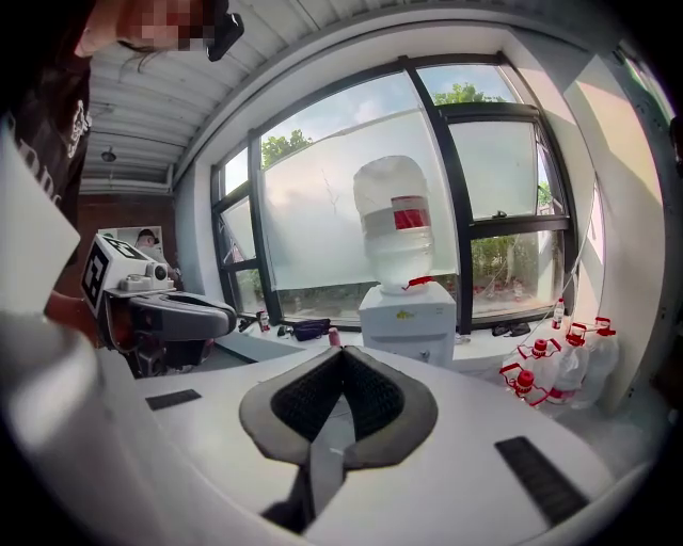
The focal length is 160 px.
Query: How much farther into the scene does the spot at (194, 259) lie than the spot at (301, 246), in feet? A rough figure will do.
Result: 1
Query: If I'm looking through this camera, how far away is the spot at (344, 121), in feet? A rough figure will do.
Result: 4
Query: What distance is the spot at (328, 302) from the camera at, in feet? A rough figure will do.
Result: 5
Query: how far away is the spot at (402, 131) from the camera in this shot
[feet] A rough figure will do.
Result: 3
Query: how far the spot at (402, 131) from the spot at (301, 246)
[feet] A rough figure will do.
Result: 4
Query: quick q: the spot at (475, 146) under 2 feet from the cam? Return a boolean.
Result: false
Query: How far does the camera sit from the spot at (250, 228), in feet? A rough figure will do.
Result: 5
